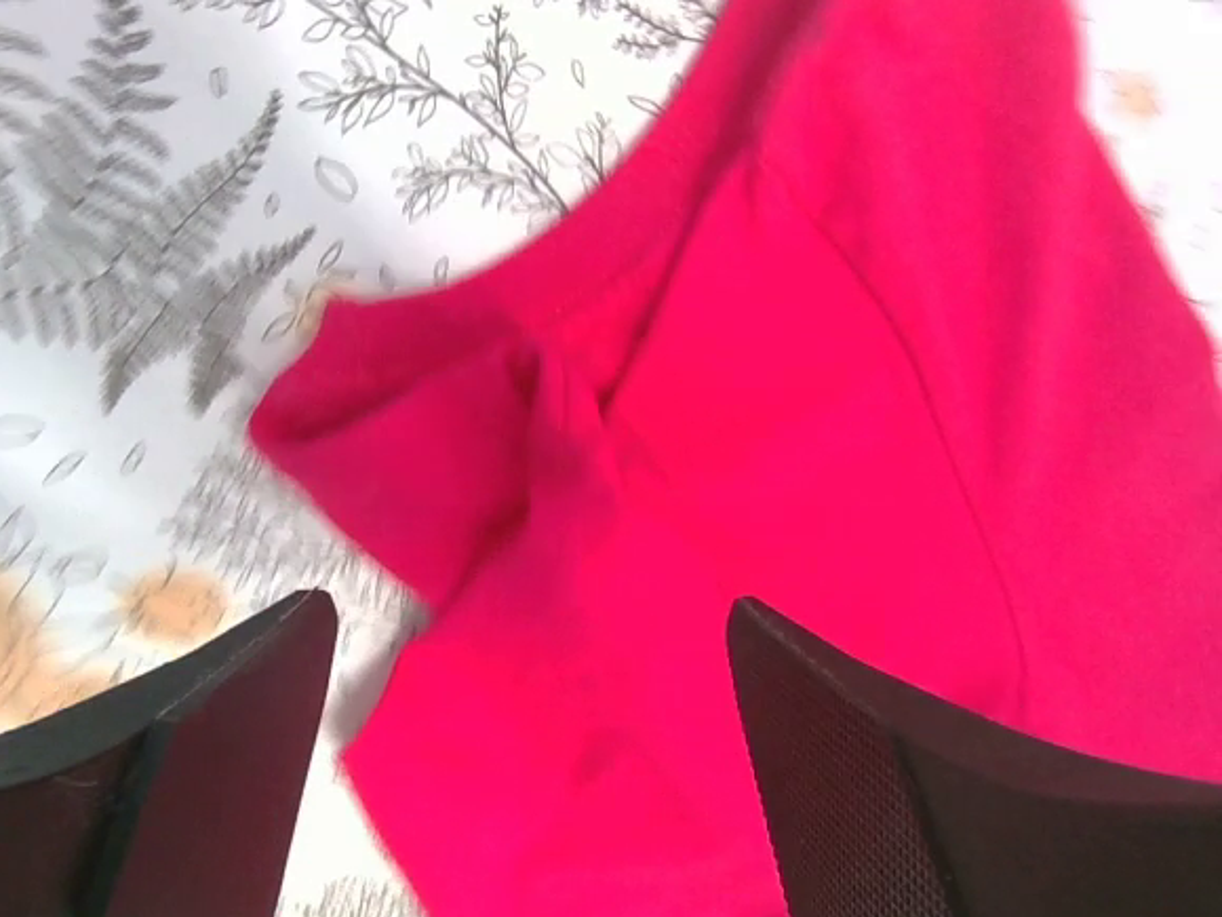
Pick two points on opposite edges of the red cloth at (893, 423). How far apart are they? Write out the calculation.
Actual span ≈ 23.5 cm
Endpoints: (430, 628), (1180, 297)
Span in the image = √((1180 - 430)² + (628 - 297)²) = 820 px
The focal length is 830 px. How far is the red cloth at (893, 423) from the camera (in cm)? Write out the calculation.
Distance = focal length × actual span / span in the image = 830 × 23.5 / 820 = 23.8 cm
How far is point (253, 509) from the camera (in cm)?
20.1
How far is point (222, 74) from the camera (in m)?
0.170
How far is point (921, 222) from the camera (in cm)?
21.0
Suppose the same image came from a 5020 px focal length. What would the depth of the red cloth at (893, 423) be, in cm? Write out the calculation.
Distance = focal length × actual span / span in the image = 5020 × 23.5 / 820 = 143.9 cm
